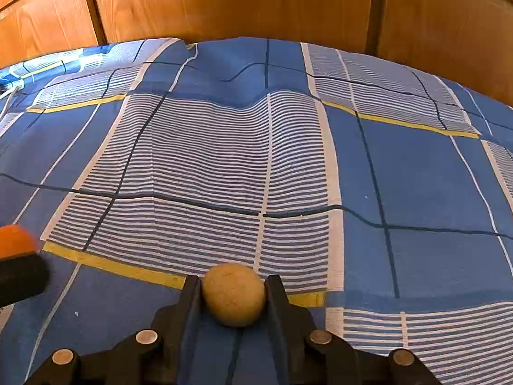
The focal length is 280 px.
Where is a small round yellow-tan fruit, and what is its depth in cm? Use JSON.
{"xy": [233, 294], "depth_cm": 10.7}
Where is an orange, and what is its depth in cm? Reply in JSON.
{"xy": [1, 243], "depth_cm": 8.9}
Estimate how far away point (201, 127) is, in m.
0.205
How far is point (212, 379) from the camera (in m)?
0.099
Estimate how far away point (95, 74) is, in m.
0.278
